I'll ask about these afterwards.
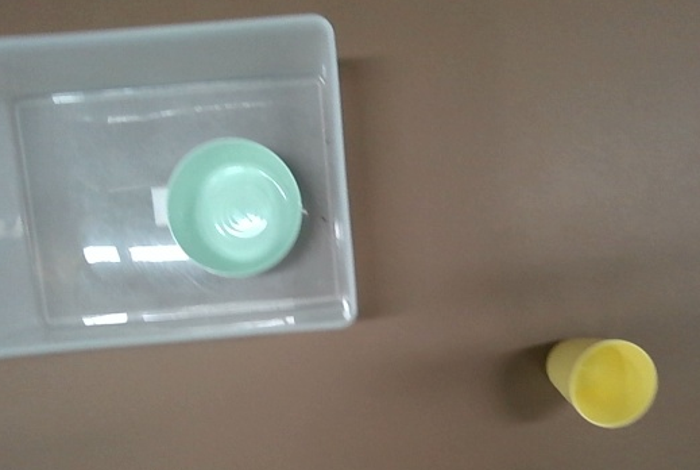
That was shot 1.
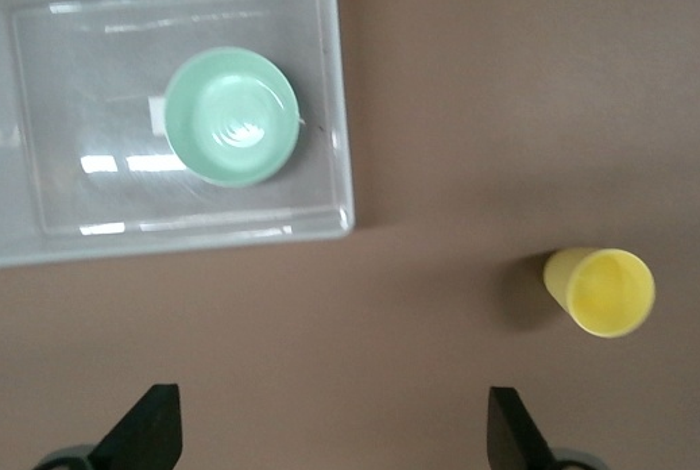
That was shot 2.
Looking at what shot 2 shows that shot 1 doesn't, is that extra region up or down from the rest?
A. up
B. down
B
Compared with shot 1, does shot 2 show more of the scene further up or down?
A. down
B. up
A
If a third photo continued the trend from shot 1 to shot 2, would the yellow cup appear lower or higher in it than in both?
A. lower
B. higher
B
